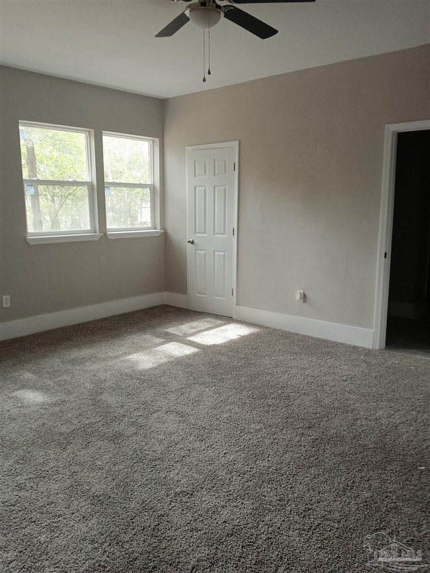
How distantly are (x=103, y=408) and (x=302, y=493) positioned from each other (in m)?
1.54

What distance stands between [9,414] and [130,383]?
2.97 feet

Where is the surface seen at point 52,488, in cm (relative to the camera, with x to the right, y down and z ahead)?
(-83, 103, 229)

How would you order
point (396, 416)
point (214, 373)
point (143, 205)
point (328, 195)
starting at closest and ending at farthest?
point (396, 416)
point (214, 373)
point (328, 195)
point (143, 205)

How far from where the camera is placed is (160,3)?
9.68 feet

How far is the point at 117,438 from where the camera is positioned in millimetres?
2771

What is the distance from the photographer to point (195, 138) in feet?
18.5

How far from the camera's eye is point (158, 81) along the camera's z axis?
195 inches

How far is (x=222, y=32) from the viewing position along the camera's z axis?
346 cm

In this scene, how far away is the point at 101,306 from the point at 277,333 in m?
2.20

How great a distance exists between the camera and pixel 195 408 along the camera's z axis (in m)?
3.18

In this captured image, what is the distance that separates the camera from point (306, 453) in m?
2.62

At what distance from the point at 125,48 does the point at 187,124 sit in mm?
1916

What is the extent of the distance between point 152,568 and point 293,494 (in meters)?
0.80

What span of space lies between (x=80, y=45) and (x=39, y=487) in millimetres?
3400

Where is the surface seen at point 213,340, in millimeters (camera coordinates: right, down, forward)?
(-18, 570, 4703)

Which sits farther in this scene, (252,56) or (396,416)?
(252,56)

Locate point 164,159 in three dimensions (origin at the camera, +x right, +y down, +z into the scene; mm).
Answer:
(-677, -1717, 6066)

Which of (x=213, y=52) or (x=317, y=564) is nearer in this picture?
(x=317, y=564)

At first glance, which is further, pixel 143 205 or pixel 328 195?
pixel 143 205

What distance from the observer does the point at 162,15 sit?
124 inches

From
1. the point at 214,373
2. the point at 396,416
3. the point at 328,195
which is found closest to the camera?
the point at 396,416

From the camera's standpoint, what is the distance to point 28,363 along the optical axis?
4.02 m
